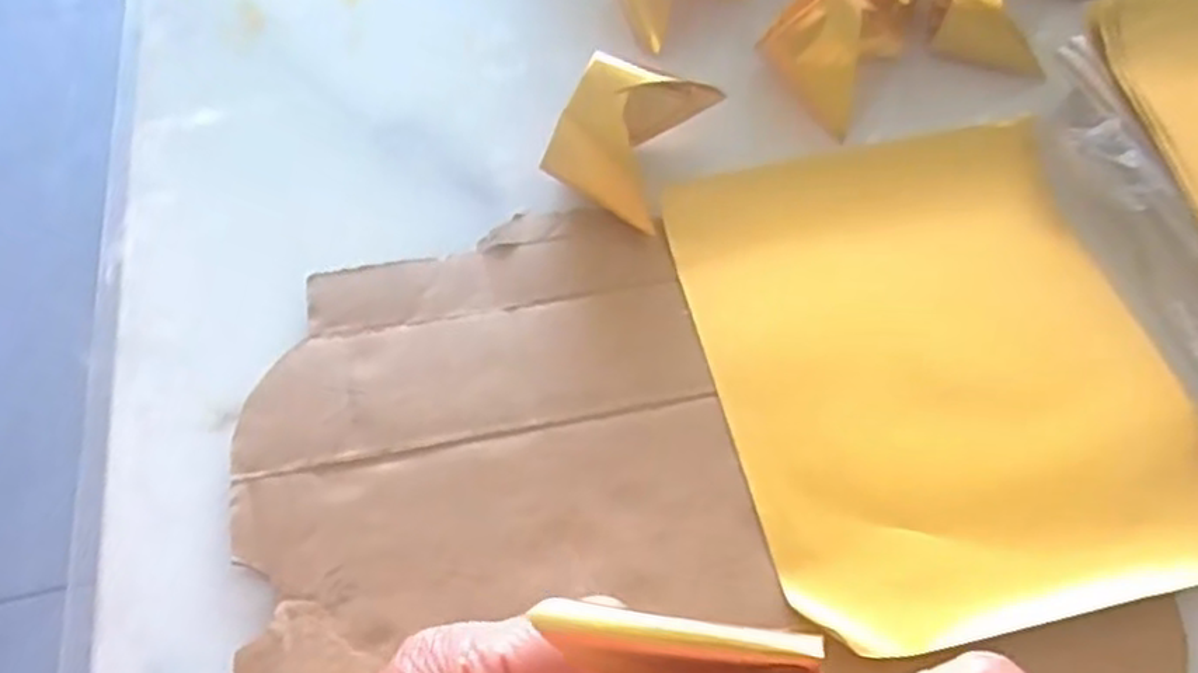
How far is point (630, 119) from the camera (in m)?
0.382
